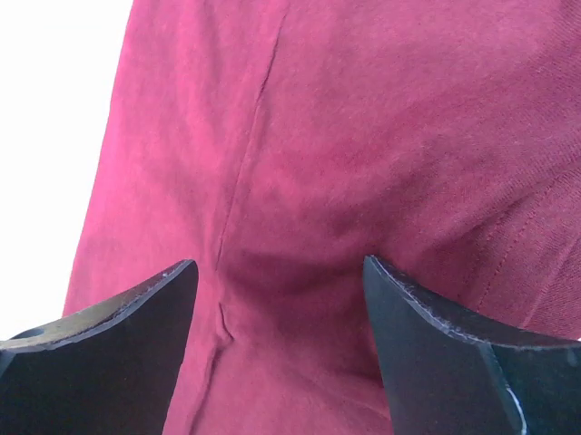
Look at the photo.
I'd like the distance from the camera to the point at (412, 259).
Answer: The distance between the lens and the point at (412, 259) is 13.4 cm.
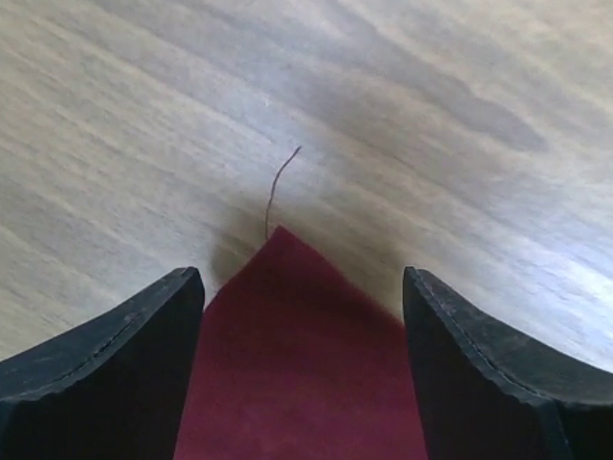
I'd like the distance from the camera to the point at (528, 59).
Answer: The distance between the lens and the point at (528, 59) is 14.6 cm.
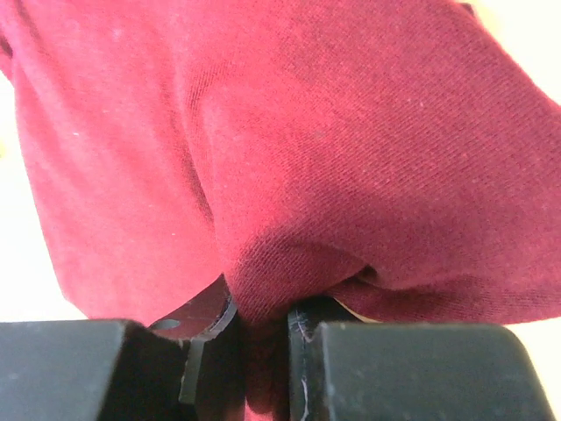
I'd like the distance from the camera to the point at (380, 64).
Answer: The distance between the lens and the point at (380, 64) is 8.5 cm.
